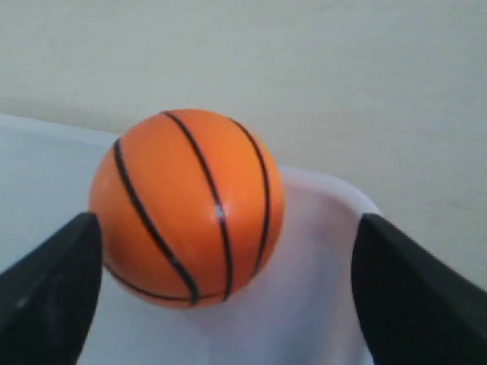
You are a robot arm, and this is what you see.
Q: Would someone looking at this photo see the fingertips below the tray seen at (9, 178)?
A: Yes.
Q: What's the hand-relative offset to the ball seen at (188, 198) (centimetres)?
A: Left by 0.9cm, up by 1.9cm, back by 0.8cm.
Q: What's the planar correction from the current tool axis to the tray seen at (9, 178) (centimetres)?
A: Left by 10.7cm, down by 3.5cm.
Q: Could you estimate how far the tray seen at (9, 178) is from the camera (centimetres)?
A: 23.3cm.
